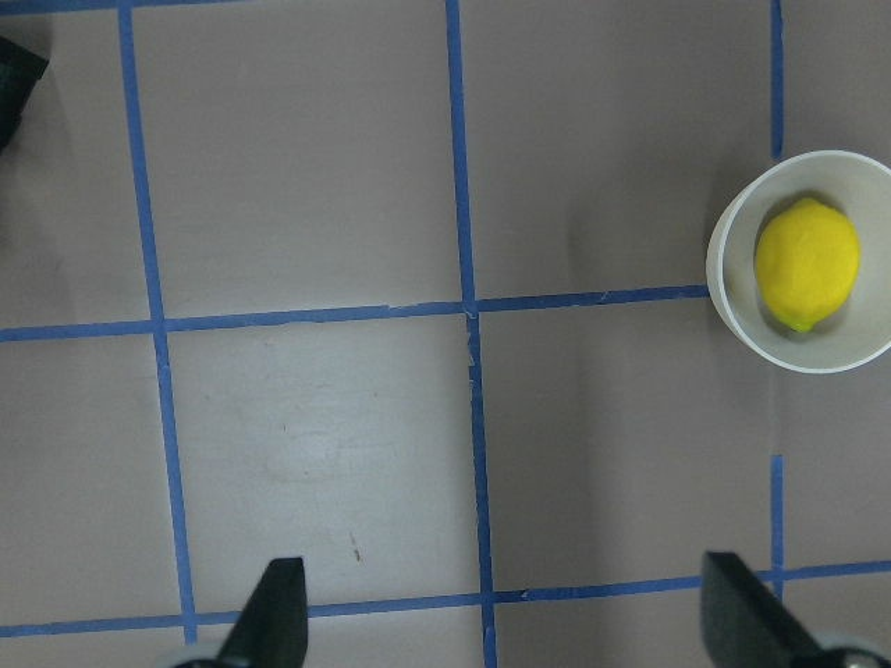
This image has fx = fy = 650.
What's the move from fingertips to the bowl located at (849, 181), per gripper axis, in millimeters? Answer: The fingertips need to go 267 mm right, 133 mm up and 311 mm forward.
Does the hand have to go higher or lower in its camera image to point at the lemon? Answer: Head up to aim at the lemon.
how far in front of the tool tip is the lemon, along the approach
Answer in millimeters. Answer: 299 mm in the pointing direction.
